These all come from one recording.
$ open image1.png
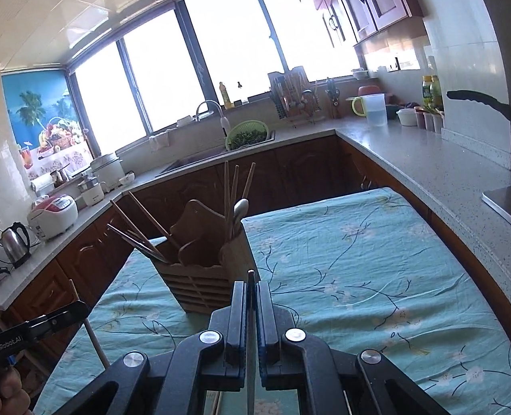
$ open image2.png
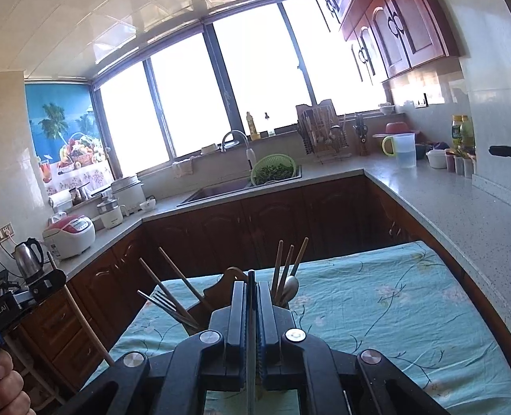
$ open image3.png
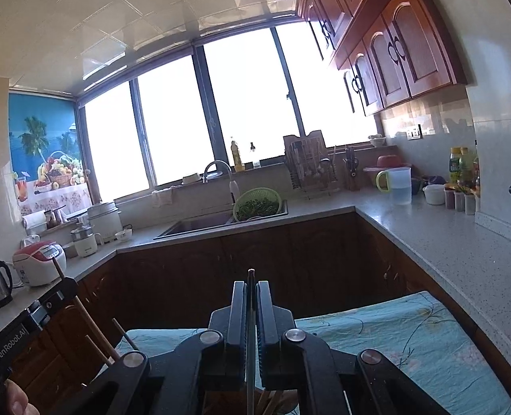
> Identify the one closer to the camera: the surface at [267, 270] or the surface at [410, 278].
surface at [410, 278]
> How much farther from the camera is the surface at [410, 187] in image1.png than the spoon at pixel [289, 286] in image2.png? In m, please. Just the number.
0.218
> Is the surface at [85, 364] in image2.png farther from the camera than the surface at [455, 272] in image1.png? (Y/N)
Y
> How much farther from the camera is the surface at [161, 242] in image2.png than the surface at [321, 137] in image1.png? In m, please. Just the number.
0.285
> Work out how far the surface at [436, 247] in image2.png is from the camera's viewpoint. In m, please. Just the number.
0.485
